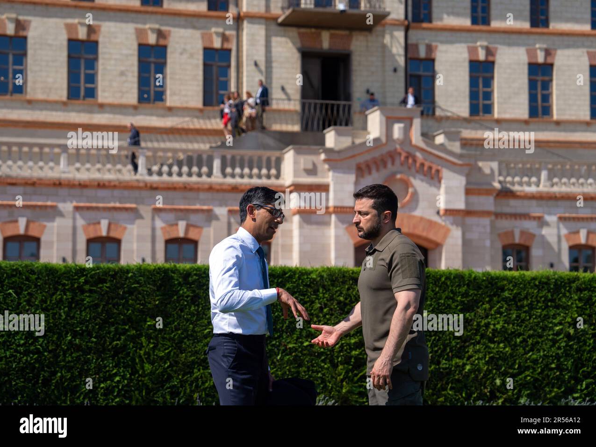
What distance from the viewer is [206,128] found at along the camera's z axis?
109ft

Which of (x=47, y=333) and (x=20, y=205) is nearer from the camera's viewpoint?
(x=47, y=333)

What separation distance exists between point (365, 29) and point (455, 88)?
4.36 metres

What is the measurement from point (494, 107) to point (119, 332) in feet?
84.2

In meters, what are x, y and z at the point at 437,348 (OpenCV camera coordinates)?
(2.22, 1.99, 13.90)

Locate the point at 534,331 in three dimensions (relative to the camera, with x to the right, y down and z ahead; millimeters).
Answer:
(3829, 1744, 14139)

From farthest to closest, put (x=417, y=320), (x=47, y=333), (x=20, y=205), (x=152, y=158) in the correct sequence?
(x=152, y=158)
(x=20, y=205)
(x=47, y=333)
(x=417, y=320)

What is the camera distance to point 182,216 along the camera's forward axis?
2532cm

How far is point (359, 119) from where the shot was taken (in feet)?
112

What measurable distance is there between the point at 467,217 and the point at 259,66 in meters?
11.4

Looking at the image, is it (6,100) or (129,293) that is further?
(6,100)

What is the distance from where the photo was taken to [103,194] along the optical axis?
81.5 ft

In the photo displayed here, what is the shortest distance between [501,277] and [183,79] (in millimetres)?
21771

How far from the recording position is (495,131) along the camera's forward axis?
34700 mm

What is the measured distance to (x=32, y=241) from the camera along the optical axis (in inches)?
967

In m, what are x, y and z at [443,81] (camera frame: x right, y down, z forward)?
(5.88, -5.74, 35.24)

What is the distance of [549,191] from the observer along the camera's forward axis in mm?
26997

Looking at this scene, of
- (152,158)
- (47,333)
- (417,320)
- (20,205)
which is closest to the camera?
(417,320)

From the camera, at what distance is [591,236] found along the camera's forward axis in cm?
2749

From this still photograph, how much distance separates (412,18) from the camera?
1405 inches

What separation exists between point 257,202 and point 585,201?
22382mm

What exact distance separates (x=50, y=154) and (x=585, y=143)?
2199 cm
